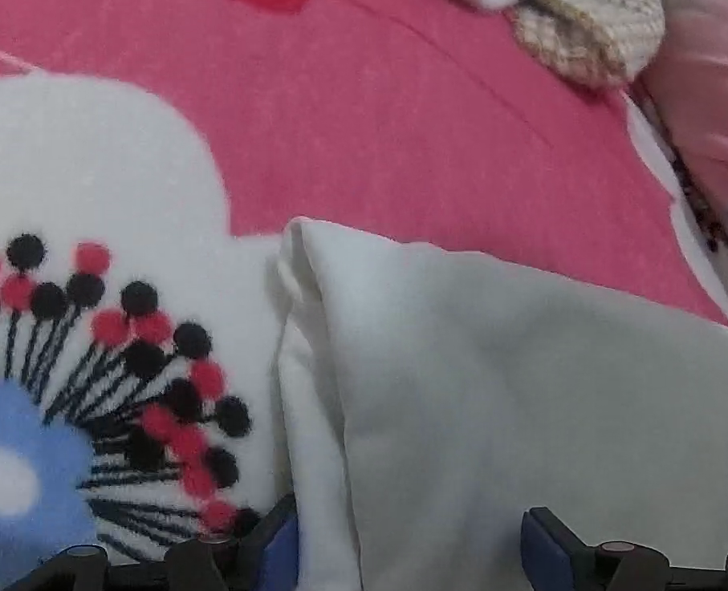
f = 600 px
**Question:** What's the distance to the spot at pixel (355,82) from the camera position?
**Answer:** Depth: 24.6 centimeters.

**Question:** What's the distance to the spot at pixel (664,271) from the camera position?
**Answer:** Depth: 32.7 centimeters.

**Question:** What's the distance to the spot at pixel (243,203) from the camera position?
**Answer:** Depth: 18.7 centimeters.

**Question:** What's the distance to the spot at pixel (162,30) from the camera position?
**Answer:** Depth: 20.5 centimeters.

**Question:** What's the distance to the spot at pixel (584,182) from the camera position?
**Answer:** Depth: 31.6 centimeters.

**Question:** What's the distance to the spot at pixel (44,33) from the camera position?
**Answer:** Depth: 17.7 centimeters.

